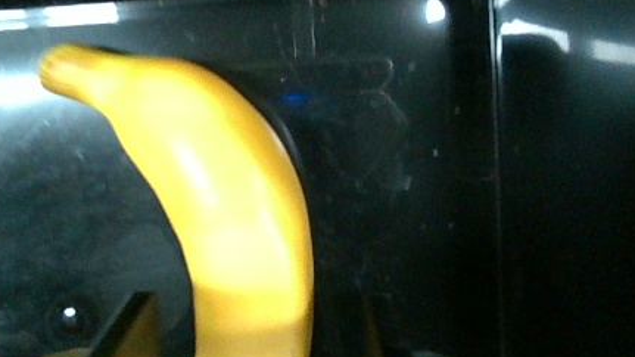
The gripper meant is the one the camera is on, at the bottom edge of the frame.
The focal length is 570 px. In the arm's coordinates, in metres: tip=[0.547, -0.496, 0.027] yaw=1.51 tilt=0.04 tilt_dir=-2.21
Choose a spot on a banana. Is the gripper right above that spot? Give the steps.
Banana: pixel (212, 161)
Spot straight below the gripper: (259, 340)
Gap right in the picture ~ -0.010 m
Gap up in the picture ~ 0.053 m
Picture right, in the arm's axes = (cos(yaw), sin(yaw)) = (cos(1.51), sin(1.51)) = (0.061, 0.998)
Picture up, in the arm's axes = (-sin(yaw), cos(yaw)) = (-0.998, 0.061)
Move = gap right * picture right + gap up * picture up = -0.010 * (0.061, 0.998) + 0.053 * (-0.998, 0.061) = (-0.054, -0.007) m
Goal = tip + move = (0.547, -0.496) + (-0.054, -0.007) = (0.493, -0.503) m
Length of the move = sqrt((-0.054)**2 + (-0.007)**2) = 0.054 m
Lined up (within 0.02 m)? 0.054 >= 0.02, so no
